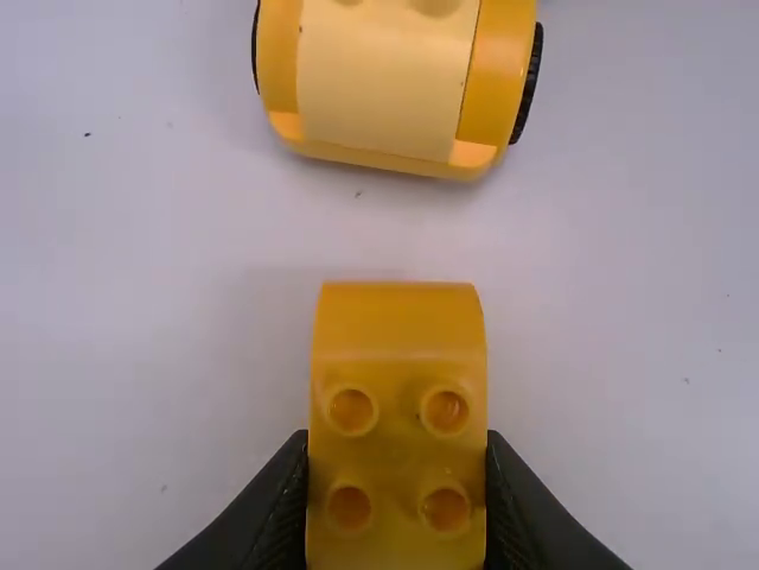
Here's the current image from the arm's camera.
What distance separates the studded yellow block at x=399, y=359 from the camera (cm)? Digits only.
8.7
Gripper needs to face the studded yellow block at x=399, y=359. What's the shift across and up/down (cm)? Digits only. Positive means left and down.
(-0.1, -2.3)
